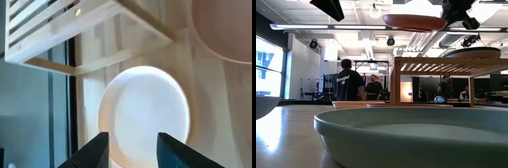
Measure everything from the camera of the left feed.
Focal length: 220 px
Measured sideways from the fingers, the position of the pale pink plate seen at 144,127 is 0.040 m right.
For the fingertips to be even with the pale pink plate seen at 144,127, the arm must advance 0.258 m.
